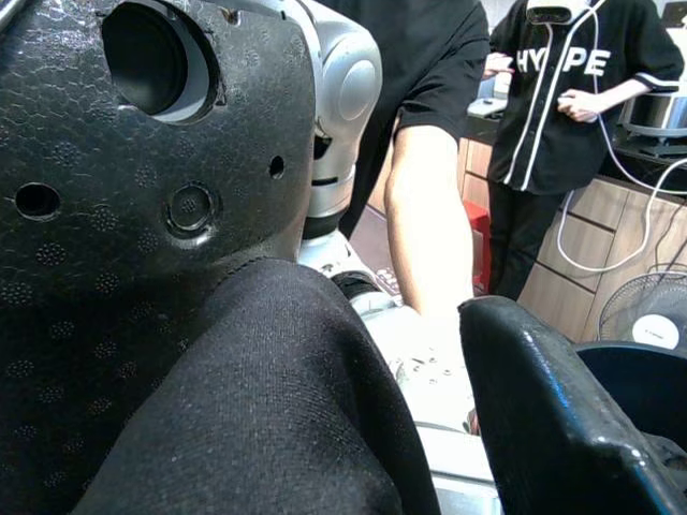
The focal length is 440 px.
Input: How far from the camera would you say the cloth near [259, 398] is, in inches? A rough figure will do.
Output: The depth is 3in.
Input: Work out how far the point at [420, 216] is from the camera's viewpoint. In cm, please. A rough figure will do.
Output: Around 46cm.
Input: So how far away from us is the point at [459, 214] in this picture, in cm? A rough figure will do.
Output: Roughly 47cm.
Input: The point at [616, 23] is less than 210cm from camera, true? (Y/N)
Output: Y
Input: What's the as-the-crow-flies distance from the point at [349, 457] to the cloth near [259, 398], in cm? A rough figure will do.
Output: roughly 2cm
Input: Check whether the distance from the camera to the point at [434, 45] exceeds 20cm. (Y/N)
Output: Y
